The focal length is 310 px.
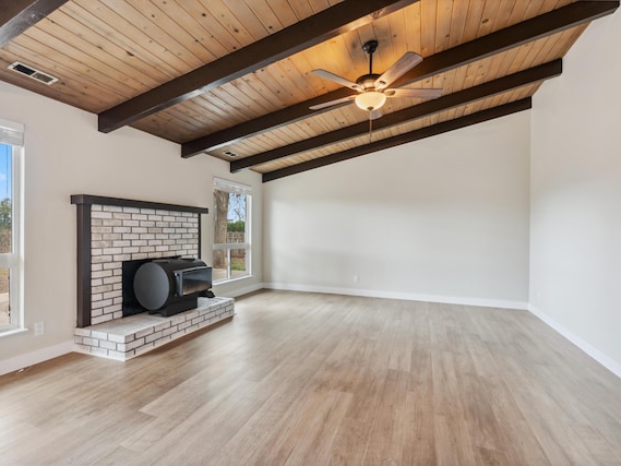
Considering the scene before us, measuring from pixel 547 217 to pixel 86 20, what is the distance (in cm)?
525

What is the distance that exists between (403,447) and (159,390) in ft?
5.81

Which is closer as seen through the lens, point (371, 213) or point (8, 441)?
point (8, 441)

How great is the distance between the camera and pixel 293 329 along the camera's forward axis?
3.86 m

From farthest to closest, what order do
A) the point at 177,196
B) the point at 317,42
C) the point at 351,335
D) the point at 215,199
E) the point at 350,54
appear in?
the point at 215,199 → the point at 177,196 → the point at 351,335 → the point at 350,54 → the point at 317,42

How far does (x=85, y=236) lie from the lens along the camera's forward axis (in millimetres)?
3071

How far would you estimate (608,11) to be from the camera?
8.94 feet

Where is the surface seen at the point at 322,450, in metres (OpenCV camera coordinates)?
(0.07, 1.21, 1.71)

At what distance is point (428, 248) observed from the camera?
5.40 meters

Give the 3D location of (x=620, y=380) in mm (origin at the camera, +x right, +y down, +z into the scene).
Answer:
(2556, 1216, 2563)

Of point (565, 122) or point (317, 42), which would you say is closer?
point (317, 42)

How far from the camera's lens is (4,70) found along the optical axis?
2380 mm

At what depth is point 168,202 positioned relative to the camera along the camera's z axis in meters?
4.15

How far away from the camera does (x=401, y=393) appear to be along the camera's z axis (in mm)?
2333

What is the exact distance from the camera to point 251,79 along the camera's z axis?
3.07 m

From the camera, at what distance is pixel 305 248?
20.6ft

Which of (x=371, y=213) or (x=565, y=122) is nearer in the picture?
(x=565, y=122)

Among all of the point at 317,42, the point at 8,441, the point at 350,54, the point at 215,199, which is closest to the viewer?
the point at 8,441

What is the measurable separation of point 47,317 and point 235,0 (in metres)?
3.14

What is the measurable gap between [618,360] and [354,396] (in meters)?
2.34

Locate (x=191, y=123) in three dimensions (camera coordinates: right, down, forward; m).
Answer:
(-1.47, -1.35, 3.78)

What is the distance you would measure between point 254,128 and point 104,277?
2442 mm

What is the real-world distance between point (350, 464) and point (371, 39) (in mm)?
3136
